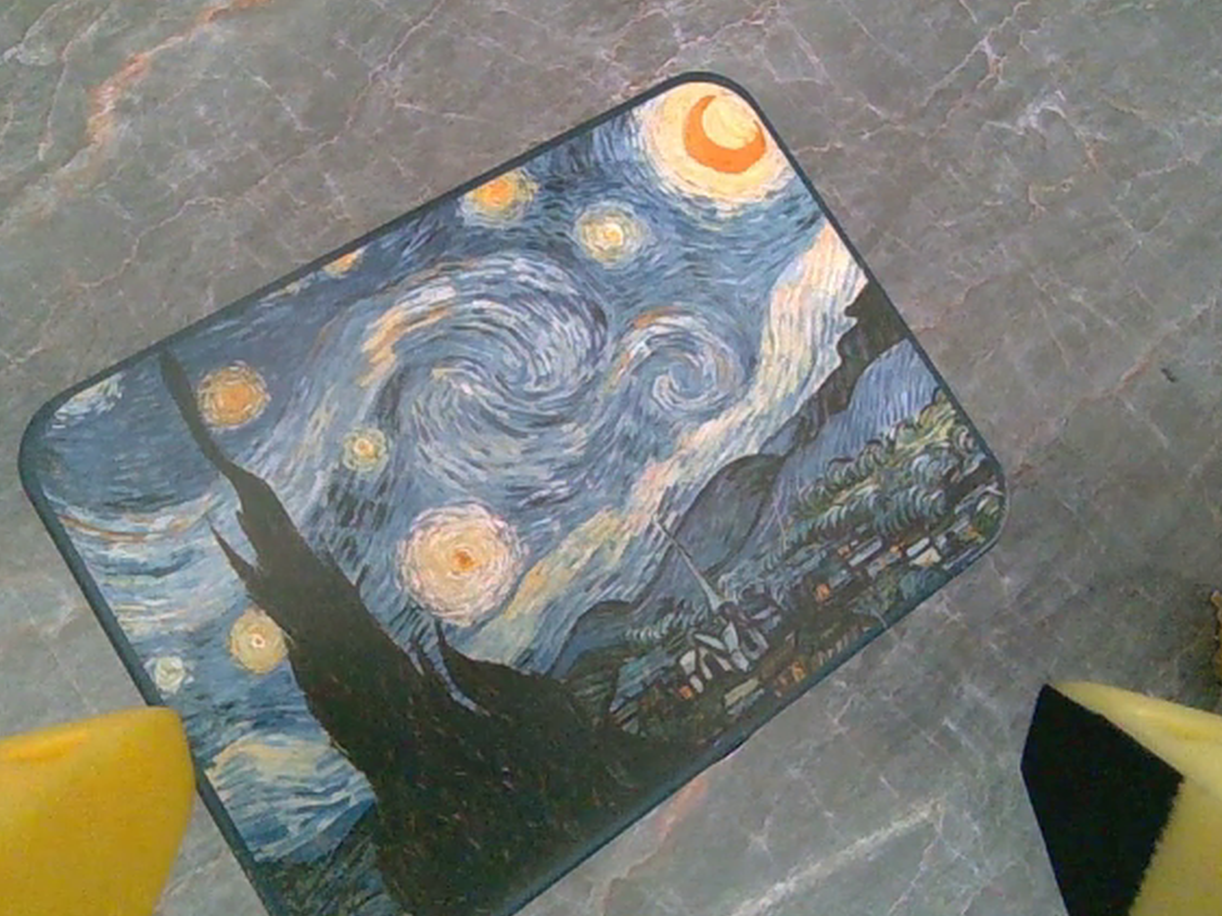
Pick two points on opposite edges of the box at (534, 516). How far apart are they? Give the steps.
Real size ≈ 12.8 cm
Endpoints: (371, 233), (687, 782)
Size in pixels = √((687 − 371)² + (782 − 233)²) = 633 px
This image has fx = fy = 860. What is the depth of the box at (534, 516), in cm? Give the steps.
Depth = focal length × real size / size in pixels = 860 × 12.8 / 633 = 17.4 cm
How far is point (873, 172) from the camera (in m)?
0.288
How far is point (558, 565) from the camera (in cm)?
17.1
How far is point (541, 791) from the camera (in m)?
0.162
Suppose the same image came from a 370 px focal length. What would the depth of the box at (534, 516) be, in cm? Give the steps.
Depth = focal length × real size / size in pixels = 370 × 12.8 / 633 = 7.5 cm
